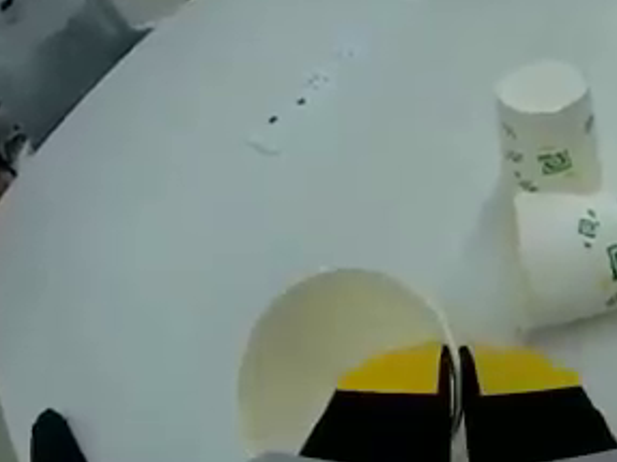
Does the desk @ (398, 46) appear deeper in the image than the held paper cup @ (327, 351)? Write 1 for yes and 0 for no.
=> 1
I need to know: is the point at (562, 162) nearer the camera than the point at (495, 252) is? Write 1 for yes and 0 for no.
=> 1
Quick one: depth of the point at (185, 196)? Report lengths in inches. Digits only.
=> 18
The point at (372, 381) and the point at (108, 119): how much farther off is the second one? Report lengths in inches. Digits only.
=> 24
